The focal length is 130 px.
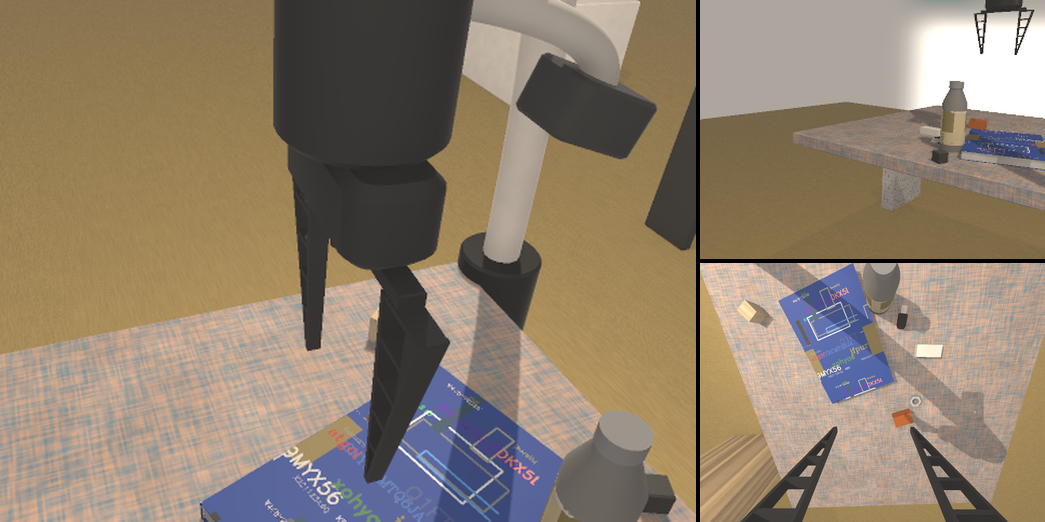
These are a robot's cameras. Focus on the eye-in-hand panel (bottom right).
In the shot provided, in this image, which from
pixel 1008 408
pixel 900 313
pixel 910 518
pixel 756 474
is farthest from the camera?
pixel 910 518

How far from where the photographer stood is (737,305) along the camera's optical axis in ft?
0.936

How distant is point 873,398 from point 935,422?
18.5cm

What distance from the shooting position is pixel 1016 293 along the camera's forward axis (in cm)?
27.2

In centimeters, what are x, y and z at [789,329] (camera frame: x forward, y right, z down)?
(29.9, -18.3, -14.0)

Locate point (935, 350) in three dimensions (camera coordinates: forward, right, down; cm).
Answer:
(29.5, 13.8, -9.0)

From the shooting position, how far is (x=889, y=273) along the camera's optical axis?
0.486ft

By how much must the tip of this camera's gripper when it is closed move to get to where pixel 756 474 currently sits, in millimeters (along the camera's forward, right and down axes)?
(717, -739, 485)

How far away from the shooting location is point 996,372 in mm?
325

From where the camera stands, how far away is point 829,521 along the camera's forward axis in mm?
1672

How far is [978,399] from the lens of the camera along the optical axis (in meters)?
0.347

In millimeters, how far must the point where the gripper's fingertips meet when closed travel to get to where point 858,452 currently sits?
303

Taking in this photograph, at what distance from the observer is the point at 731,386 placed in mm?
1114

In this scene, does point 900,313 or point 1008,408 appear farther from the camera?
point 1008,408

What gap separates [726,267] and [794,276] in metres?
0.132

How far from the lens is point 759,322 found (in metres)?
0.290

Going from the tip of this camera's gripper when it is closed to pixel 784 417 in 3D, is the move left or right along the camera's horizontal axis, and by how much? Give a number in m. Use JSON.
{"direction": "left", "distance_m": 0.244}

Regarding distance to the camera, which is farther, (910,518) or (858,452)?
(910,518)

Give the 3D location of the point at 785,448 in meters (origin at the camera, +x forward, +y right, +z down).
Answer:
(0.407, -0.261, 0.170)

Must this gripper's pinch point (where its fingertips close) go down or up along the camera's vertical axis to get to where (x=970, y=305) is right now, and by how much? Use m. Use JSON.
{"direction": "up", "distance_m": 0.221}

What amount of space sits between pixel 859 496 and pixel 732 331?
1.934ft

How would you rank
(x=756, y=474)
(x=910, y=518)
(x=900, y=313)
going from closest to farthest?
(x=900, y=313) < (x=756, y=474) < (x=910, y=518)

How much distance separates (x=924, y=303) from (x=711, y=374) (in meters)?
1.615

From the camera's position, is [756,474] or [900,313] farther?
[756,474]

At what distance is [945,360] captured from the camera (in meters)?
0.317

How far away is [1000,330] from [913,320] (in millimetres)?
193

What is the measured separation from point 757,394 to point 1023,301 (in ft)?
2.105
